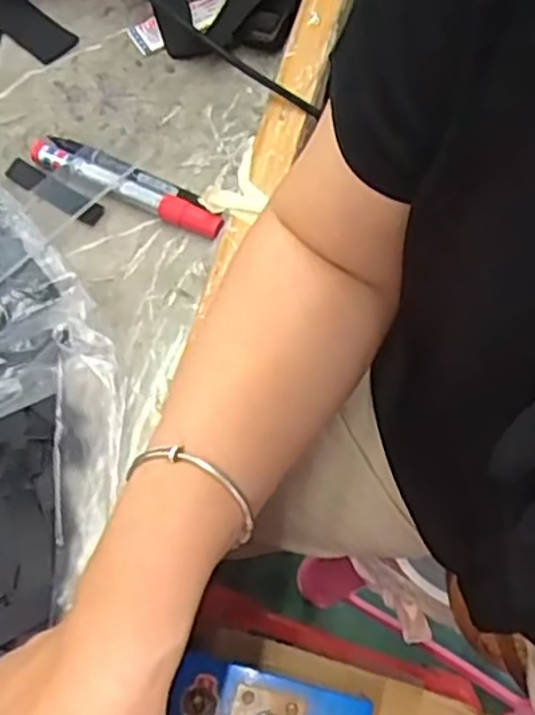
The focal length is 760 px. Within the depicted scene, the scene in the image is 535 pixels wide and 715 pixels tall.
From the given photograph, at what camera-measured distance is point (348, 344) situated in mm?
367

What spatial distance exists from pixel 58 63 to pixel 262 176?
18.0cm

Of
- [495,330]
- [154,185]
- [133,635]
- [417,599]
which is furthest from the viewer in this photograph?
[417,599]

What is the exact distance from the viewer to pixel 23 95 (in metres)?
0.530

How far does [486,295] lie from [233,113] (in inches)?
11.72

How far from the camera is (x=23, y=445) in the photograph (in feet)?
1.426

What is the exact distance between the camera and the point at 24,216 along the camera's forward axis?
0.480 metres

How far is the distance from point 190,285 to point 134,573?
198mm

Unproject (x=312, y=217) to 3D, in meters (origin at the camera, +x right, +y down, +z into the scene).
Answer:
(0.020, -0.063, 0.339)

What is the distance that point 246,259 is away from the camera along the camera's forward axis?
1.231 ft

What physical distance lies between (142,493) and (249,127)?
0.279 m

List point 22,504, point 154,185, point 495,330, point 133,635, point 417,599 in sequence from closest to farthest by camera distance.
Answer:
point 495,330 → point 133,635 → point 22,504 → point 154,185 → point 417,599

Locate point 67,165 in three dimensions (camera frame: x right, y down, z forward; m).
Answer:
(-0.127, -0.124, 0.495)

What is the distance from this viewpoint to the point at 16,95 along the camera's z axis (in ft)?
1.739

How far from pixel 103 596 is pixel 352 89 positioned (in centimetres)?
22.7

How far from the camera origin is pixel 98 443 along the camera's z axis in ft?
1.430

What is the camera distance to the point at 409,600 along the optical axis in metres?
0.680

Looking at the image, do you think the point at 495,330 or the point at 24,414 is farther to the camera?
the point at 24,414

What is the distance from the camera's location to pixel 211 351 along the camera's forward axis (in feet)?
1.195

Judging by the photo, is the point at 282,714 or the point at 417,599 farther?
the point at 417,599

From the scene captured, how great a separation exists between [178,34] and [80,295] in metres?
0.195

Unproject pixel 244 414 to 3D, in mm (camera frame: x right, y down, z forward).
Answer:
(-10, 25, 349)

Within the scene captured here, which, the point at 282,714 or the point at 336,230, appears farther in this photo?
the point at 282,714
